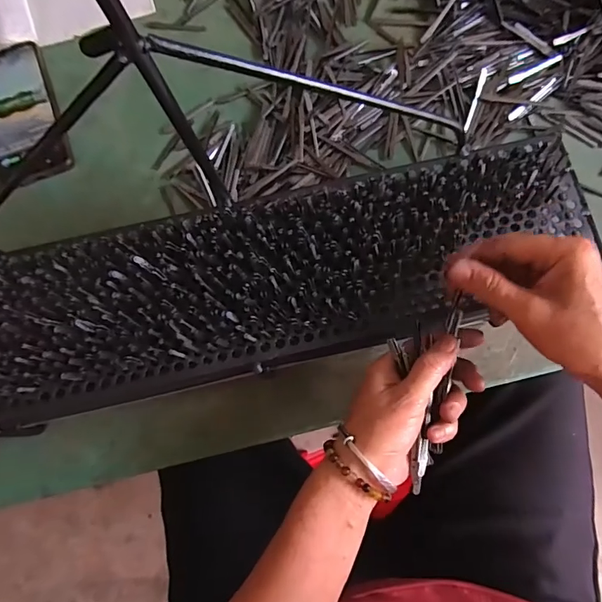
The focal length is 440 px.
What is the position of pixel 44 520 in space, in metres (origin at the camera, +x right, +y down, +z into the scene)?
(-0.592, 0.522, 1.099)

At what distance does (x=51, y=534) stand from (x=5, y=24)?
1060 millimetres

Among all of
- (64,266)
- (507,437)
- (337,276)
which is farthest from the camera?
(507,437)

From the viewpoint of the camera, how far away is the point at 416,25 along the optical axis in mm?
497

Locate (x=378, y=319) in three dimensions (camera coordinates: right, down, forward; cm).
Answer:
(6.6, 1.7, 35.9)

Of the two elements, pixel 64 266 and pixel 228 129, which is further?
pixel 228 129

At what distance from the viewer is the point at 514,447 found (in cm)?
41.9

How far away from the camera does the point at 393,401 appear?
28.9 cm

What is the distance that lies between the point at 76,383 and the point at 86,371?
1.4 centimetres

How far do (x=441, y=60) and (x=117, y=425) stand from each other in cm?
49.0

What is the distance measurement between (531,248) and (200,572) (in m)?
0.449

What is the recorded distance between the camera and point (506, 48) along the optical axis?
465mm

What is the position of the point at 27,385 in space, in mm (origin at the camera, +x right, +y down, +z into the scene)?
(-208, 68, 370)

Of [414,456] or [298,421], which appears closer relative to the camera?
[414,456]

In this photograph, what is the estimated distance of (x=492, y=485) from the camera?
0.411 metres

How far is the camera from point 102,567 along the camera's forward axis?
0.984 metres

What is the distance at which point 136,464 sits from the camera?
0.412 metres

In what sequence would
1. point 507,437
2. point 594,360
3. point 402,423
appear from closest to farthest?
point 594,360 < point 402,423 < point 507,437

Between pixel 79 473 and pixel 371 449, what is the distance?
28.4cm

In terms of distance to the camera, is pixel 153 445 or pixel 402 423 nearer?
pixel 402 423

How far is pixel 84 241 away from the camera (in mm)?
391

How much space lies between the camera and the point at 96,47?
9.67 inches

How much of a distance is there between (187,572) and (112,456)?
0.157 m
